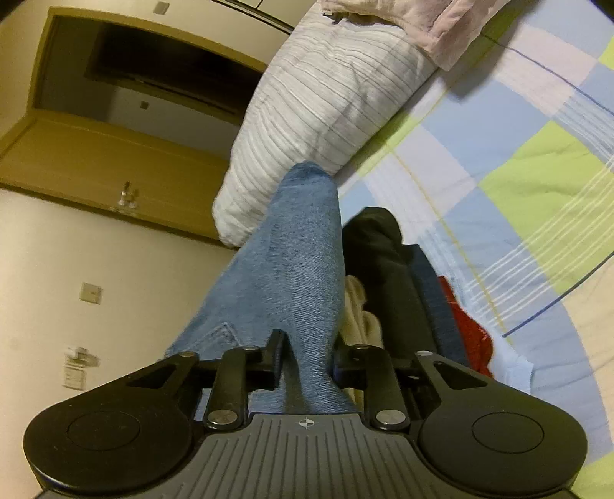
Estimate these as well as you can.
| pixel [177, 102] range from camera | 243 cm |
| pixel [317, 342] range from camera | 11 cm |
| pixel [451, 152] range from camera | 38 cm |
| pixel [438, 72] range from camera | 39 cm |
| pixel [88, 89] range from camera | 188 cm |
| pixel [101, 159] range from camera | 136 cm |
